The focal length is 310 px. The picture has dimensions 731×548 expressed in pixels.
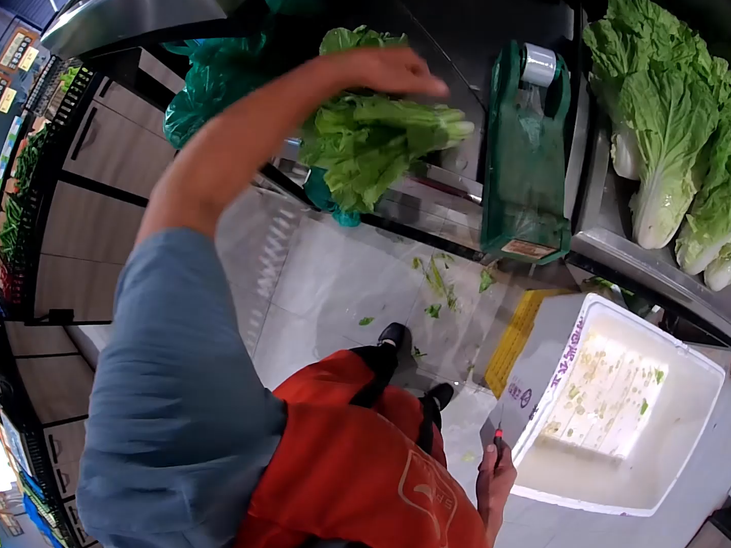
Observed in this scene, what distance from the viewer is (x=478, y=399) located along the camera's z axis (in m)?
1.155

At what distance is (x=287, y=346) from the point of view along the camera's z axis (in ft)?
4.155

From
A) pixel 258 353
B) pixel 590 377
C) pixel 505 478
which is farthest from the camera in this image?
pixel 258 353

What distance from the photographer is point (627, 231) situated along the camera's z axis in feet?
1.254

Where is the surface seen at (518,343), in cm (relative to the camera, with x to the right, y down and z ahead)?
(54.3, 24.9, 100.0)

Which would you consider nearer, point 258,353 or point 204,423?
point 204,423

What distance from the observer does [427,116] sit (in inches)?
14.63

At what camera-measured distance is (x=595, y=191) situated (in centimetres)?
37.6

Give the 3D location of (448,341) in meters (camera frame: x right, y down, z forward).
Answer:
(0.331, 0.272, 1.203)

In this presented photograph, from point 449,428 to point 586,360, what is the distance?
2.100 feet

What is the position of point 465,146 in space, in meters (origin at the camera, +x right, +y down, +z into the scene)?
(0.157, -0.202, 0.446)

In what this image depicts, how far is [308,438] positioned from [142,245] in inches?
7.64

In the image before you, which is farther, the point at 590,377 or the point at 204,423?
the point at 590,377

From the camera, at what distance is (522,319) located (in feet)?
3.433

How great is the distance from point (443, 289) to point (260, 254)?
2.682 feet

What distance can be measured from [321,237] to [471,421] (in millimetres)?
1014

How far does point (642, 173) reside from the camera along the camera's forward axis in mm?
303

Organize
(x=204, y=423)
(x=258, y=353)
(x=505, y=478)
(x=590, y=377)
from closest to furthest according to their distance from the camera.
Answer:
(x=204, y=423) < (x=505, y=478) < (x=590, y=377) < (x=258, y=353)

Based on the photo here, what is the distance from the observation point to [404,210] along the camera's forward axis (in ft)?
4.158

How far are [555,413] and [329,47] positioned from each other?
103.0 centimetres

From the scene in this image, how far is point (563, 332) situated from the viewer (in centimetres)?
53.3

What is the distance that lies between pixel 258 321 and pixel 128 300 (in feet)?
3.903
